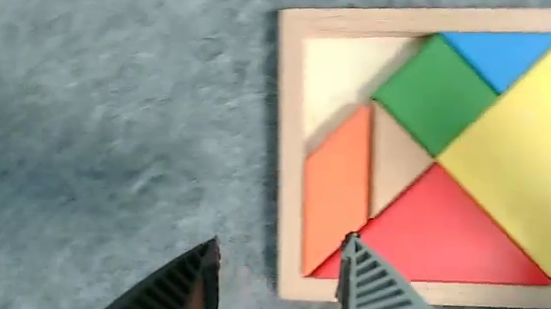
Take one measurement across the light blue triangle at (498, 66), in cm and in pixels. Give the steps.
Real size ≈ 2.4 cm
Endpoints: (498, 33), (498, 92)
Size in pixels = 92 − 33 = 59 px
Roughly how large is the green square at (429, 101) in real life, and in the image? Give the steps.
Real size ≈ 3.6 cm
Endpoints: (403, 127), (467, 64)
Size in pixels = √((467 − 403)² + (127 − 64)²) = 90 px
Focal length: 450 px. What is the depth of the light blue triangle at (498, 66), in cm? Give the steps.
Depth = focal length × real size / size in pixels = 450 × 2.4 / 59 = 18.3 cm
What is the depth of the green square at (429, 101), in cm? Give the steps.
Depth = focal length × real size / size in pixels = 450 × 3.6 / 90 = 18.0 cm
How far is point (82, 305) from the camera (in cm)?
20.1
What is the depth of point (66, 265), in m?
0.201
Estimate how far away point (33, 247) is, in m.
0.201
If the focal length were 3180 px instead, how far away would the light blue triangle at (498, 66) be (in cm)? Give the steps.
Depth = focal length × real size / size in pixels = 3180 × 2.4 / 59 = 129.4 cm
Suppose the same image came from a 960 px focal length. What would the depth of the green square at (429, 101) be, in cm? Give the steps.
Depth = focal length × real size / size in pixels = 960 × 3.6 / 90 = 38.4 cm
